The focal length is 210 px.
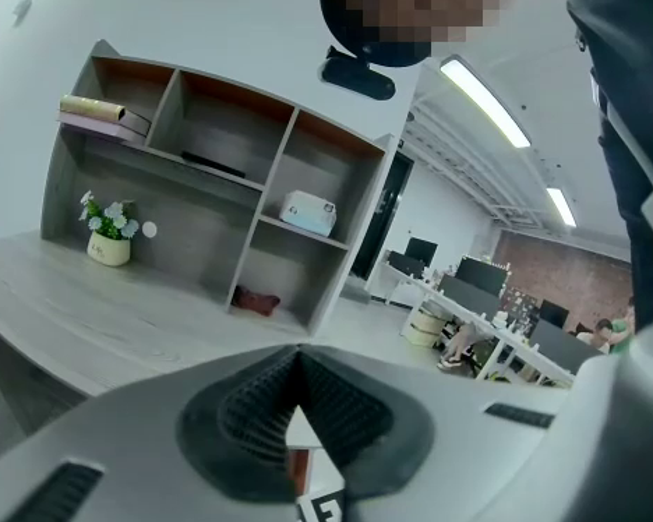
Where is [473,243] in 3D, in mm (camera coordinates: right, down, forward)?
(3428, -352, 4469)

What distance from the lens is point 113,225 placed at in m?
0.35

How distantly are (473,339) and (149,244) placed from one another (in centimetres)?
299.1

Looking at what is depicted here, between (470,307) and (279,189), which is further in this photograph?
(470,307)

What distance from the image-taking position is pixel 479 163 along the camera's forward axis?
2779 mm

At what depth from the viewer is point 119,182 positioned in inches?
15.60

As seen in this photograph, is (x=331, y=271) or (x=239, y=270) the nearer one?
(x=239, y=270)

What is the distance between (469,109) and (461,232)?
2908 mm

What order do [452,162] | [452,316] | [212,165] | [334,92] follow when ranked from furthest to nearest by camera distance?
[452,162] → [452,316] → [334,92] → [212,165]

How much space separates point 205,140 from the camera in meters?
0.45

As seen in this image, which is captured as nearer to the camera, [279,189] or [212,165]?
[212,165]

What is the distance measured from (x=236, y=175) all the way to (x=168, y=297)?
1.117 ft

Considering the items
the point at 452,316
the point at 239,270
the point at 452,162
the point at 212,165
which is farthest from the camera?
the point at 452,162

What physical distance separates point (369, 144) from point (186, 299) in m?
0.60

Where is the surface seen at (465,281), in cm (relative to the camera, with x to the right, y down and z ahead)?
(161.1, 25.0, 227.1)

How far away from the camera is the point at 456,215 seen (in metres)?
4.12

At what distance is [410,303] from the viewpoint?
4.25 meters

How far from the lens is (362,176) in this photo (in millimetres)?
559

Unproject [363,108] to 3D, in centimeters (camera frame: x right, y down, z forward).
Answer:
(12.5, -46.0, 54.8)

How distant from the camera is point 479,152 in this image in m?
2.57

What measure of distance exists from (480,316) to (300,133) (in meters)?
2.33

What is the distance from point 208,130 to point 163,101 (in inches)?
5.79

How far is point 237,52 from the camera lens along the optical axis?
0.39 meters
